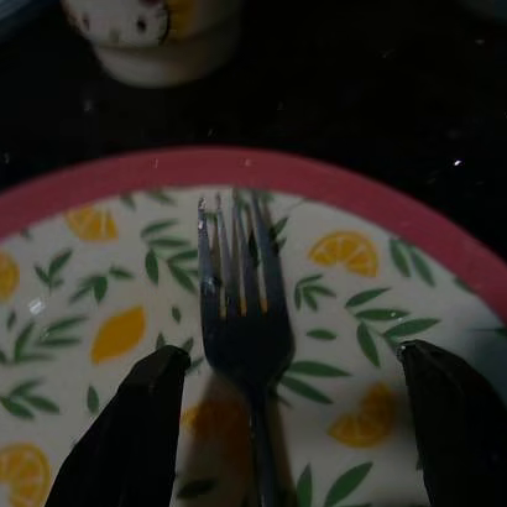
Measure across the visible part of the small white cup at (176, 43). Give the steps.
True span ≈ 6.3 cm
Opposite edges: (92, 43), (235, 43)
Span in the image = 235 − 92 = 143 px
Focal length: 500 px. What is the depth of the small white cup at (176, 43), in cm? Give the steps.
Distance = focal length × true span ÷ span in the image = 500 × 6.3 ÷ 143 = 22.0 cm
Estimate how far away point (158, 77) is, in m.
0.225
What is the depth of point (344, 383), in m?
0.131
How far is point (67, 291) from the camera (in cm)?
15.3
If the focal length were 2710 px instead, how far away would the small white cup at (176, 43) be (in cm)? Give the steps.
Distance = focal length × true span ÷ span in the image = 2710 × 6.3 ÷ 143 = 119.4 cm
